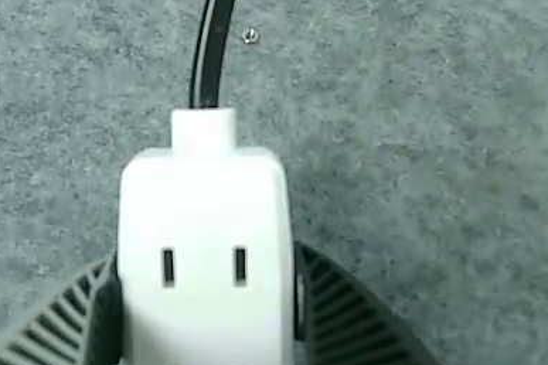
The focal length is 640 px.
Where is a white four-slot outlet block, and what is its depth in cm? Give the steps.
Location: (203, 215)
Edges: (118, 272), (292, 272)
Size in pixels = 292 - 118 = 174 px
Real size ≈ 3.0 cm
Distance = focal length * real size / size in pixels = 640 * 3.0 / 174 = 11.0 cm
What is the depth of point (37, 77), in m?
0.202
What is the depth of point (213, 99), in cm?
12.1
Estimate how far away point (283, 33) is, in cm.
21.4
